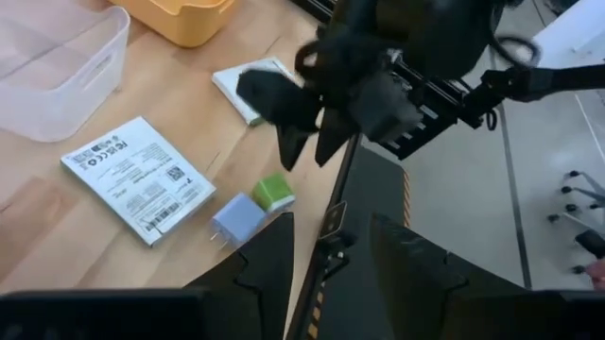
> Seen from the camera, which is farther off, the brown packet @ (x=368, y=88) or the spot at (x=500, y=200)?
brown packet not found
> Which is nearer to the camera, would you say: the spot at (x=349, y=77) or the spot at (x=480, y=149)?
spot at (x=349, y=77)
